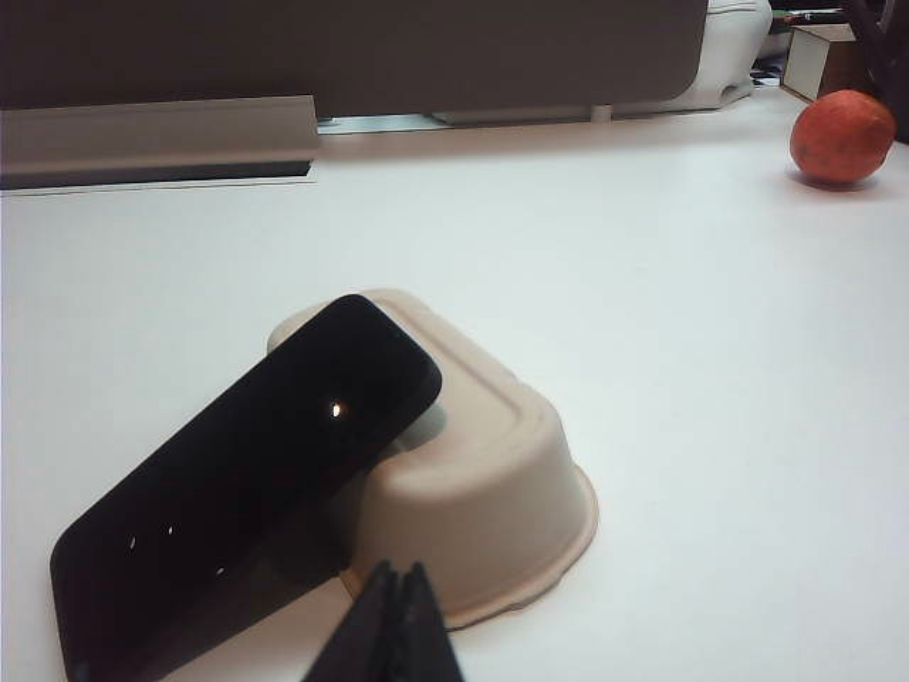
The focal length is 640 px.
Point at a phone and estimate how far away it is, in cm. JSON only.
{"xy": [242, 482], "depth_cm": 23.3}
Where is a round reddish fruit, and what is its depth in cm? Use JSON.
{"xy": [842, 135], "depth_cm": 54.2}
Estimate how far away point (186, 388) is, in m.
0.361
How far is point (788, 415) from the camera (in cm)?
32.4
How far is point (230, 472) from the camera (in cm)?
23.7
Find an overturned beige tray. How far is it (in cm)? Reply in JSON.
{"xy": [483, 482], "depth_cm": 22.8}
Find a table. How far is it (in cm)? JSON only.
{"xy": [639, 255], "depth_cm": 47.7}
